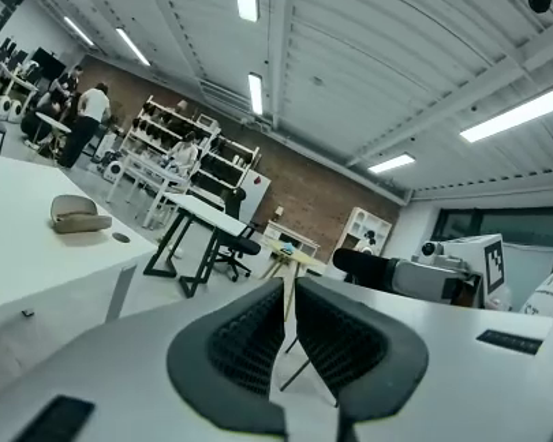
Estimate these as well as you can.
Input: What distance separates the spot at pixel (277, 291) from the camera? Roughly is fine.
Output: About 10 cm
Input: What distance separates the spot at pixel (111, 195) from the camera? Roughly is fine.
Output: About 245 cm
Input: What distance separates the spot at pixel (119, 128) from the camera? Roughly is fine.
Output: About 373 cm
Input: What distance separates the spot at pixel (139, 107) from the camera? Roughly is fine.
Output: About 387 cm
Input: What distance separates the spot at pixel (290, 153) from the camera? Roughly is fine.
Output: About 442 cm
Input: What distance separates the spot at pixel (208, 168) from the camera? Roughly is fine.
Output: About 417 cm
